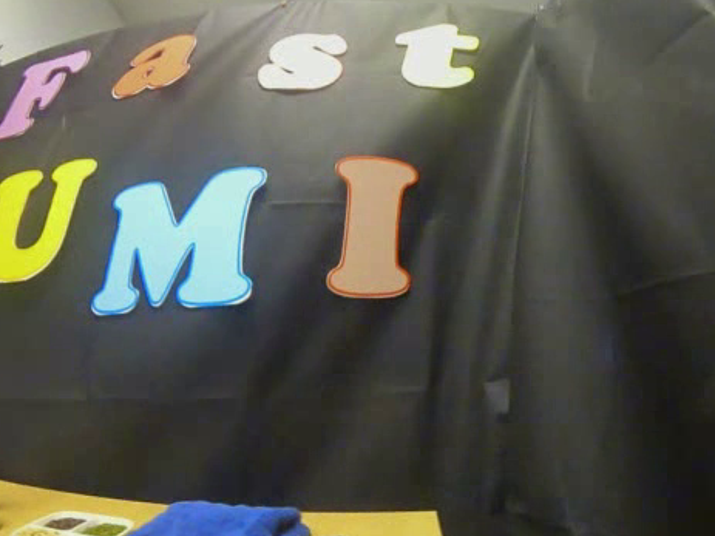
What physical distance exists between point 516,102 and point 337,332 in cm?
45.6

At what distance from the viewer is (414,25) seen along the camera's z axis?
748mm

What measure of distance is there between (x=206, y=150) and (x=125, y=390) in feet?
1.470

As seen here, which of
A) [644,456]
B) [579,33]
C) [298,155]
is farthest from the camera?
[298,155]

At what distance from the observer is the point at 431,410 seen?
68.0 cm

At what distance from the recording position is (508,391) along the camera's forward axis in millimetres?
645

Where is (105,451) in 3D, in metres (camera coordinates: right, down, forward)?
(-0.431, 0.287, 0.697)

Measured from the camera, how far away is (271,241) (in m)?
0.761

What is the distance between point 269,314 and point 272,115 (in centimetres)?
38.3

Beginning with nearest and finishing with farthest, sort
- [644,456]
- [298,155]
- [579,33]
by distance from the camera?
[644,456], [579,33], [298,155]

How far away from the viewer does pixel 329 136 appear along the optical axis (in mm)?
791

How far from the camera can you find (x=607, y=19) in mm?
590

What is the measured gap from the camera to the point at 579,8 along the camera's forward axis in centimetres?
61.9

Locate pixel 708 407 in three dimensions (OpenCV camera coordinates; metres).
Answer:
(0.357, 0.155, 0.410)

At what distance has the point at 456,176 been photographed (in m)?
0.734

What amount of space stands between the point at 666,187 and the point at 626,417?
33.6cm

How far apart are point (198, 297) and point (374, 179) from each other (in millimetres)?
325

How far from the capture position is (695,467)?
400 mm

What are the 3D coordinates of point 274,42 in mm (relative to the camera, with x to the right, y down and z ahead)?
(-189, -474, 836)

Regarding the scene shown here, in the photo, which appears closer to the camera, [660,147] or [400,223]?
[660,147]

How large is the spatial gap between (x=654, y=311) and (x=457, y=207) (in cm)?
33.2
